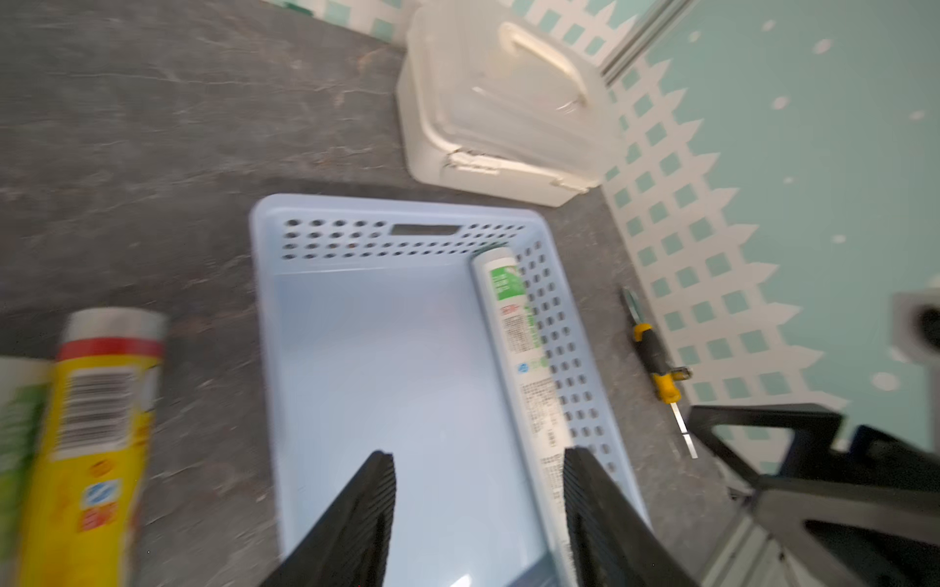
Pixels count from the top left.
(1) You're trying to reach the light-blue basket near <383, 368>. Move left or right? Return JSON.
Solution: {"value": "left"}
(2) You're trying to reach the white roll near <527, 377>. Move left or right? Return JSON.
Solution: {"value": "right"}
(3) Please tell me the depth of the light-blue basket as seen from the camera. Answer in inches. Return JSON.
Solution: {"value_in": 11.2}
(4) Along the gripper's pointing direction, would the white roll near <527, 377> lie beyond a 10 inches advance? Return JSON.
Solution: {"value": false}
